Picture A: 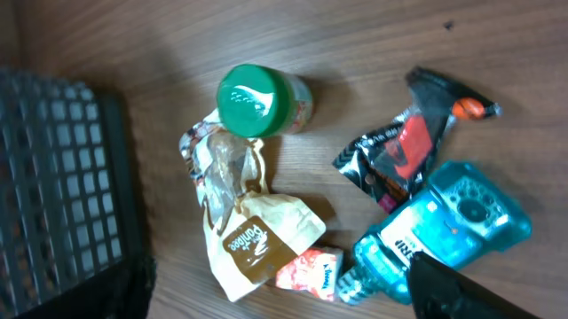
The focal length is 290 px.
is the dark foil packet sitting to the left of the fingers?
no
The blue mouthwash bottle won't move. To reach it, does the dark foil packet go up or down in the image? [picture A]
down
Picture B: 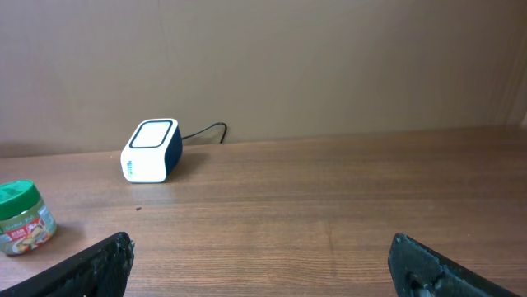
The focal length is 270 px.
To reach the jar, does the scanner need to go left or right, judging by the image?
left
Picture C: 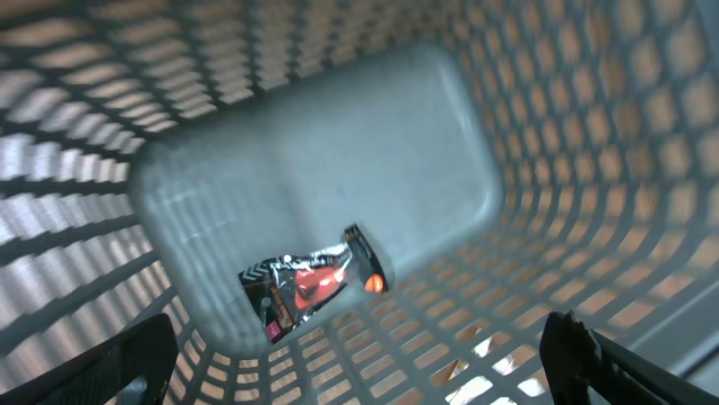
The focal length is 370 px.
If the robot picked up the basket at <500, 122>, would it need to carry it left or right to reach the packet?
left
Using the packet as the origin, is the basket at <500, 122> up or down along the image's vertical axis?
up
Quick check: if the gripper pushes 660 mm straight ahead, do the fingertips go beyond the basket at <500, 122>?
yes
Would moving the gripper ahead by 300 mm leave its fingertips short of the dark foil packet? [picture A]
no
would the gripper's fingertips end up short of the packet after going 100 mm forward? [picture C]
yes
